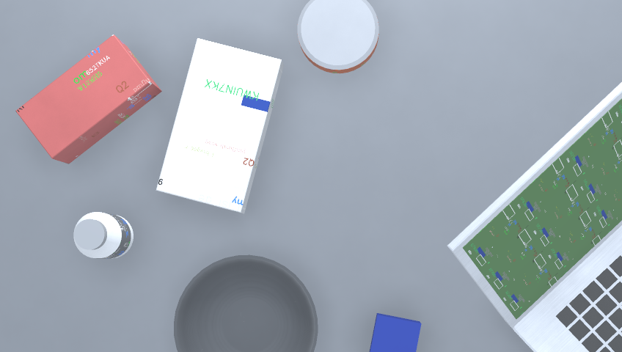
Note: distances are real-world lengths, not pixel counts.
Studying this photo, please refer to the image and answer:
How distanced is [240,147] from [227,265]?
0.398 feet

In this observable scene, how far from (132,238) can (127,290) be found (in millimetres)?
55

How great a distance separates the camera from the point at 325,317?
133.6cm

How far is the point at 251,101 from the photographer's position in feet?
4.309

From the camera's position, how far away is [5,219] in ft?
4.451

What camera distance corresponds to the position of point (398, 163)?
1343 millimetres

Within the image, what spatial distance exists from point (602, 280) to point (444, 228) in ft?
0.561

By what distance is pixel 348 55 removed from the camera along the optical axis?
4.323 ft

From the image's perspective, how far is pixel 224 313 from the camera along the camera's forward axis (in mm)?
1336

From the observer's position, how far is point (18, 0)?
1.372 metres

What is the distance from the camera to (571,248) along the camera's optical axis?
4.204ft

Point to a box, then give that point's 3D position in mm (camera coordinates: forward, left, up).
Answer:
[89, 100], at (1285, 224, 76)

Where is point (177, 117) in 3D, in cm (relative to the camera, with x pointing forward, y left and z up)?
(131.6, 13.8, 6.0)

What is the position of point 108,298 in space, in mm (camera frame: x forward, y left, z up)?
(1346, 214, -130)

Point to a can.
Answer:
(338, 34)

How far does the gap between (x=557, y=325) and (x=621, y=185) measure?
0.164 m
